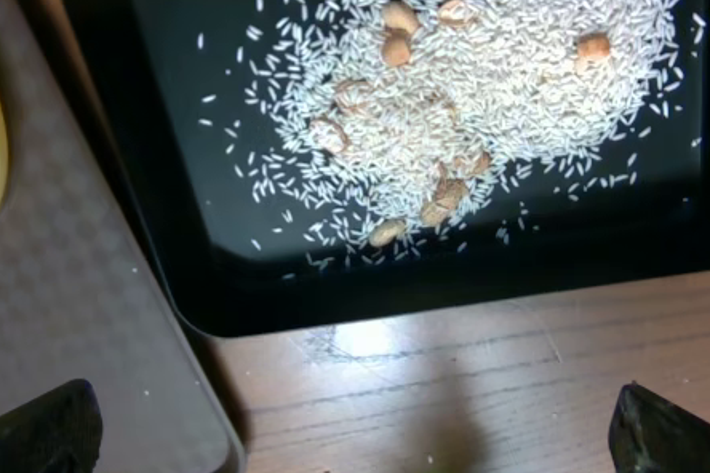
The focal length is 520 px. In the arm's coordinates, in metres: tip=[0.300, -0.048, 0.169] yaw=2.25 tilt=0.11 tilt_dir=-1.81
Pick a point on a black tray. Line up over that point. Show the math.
Black tray: at (682, 224)
Going straight down, the gripper lands at: (373, 189)
Gap right in the picture ~ 0.151 m
Gap up in the picture ~ -0.014 m
Picture right, in the arm's axes = (cos(yaw), sin(yaw)) = (cos(2.25), sin(2.25)) = (-0.628, 0.778)
Picture up, in the arm's axes = (-sin(yaw), cos(yaw)) = (-0.778, -0.628)
Move = gap right * picture right + gap up * picture up = 0.151 * (-0.628, 0.778) + (-0.014) * (-0.778, -0.628) = (-0.084, 0.126) m
Goal = tip + move = (0.300, -0.048) + (-0.084, 0.126) = (0.216, 0.078) m
Length of the move = sqrt((-0.084)**2 + 0.126**2) = 0.151 m
Lined up before moving (within 0.02 m)? 0.151 >= 0.02, so no
